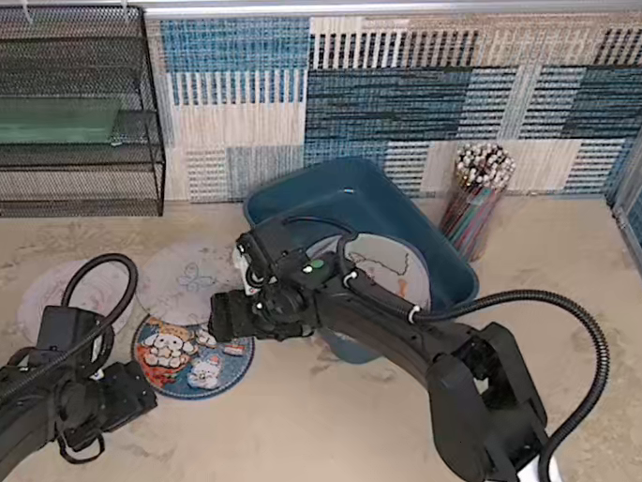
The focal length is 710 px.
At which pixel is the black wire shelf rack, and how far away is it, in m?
(24, 116), 1.027 m
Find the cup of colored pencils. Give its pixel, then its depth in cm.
(484, 169), 102.7 cm
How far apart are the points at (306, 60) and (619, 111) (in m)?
0.52
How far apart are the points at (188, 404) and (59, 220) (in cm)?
43.0
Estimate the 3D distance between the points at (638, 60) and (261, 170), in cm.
60.2
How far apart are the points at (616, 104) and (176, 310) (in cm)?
76.8
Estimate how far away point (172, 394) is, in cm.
99.8
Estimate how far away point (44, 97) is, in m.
1.10
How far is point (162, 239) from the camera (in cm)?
119.3
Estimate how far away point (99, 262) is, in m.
0.84
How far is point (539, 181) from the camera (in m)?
1.25
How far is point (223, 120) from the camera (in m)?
1.15
